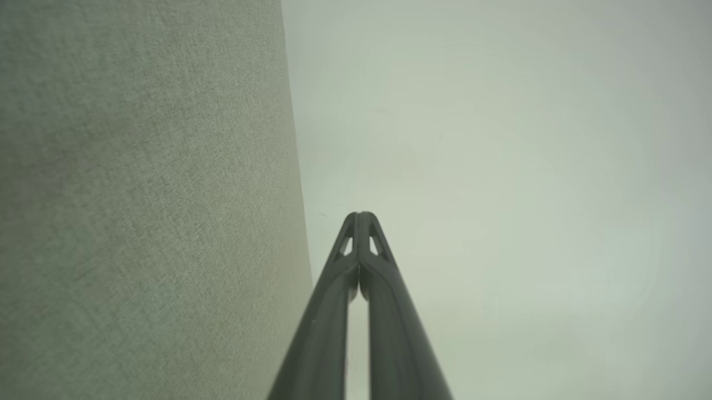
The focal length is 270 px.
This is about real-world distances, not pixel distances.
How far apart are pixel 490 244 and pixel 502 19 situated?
0.481 m

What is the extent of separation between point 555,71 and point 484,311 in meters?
0.648

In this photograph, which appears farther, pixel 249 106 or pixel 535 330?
pixel 535 330

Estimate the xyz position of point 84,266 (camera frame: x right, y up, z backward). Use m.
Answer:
(-0.109, -0.030, -0.106)

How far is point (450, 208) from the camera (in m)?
0.629

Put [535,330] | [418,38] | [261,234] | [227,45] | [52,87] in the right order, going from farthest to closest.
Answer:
[535,330] → [418,38] → [261,234] → [227,45] → [52,87]

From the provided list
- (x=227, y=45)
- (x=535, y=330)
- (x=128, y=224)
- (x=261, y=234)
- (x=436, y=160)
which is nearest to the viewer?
(x=128, y=224)

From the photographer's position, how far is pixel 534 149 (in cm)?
53.8

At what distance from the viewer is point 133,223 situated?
0.410 feet

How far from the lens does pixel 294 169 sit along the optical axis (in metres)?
0.342

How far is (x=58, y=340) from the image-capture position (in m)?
0.098

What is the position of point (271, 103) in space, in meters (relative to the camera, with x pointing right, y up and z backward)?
(-0.077, 0.084, -0.255)

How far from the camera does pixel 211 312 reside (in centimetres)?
19.2

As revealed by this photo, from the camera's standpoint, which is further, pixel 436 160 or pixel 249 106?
pixel 436 160

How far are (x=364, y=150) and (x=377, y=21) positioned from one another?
238mm

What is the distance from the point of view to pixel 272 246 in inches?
11.43

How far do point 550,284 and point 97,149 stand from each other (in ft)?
2.949

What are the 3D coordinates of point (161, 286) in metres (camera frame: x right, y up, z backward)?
(-0.104, -0.051, -0.146)

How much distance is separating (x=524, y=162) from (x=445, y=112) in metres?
0.200

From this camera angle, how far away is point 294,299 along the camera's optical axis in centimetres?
39.7

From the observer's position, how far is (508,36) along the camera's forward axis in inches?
17.63

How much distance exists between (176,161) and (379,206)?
1.737 ft

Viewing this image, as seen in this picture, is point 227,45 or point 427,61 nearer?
point 227,45
